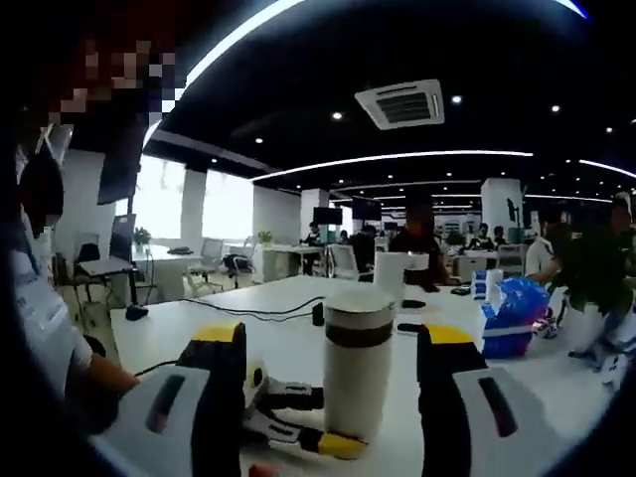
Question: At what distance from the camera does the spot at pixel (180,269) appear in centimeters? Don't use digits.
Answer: two hundred twenty-nine centimetres

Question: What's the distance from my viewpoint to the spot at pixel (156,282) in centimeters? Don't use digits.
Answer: two hundred one centimetres

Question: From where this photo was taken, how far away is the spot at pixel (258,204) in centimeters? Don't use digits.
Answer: five hundred eighty-one centimetres

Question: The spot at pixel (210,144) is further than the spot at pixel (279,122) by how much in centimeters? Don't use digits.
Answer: fifty-four centimetres

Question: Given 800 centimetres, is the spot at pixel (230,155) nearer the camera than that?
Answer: yes

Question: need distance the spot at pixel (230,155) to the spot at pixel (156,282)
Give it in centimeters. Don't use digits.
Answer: three hundred forty-seven centimetres

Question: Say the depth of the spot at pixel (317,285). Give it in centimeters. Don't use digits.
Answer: one hundred fourteen centimetres

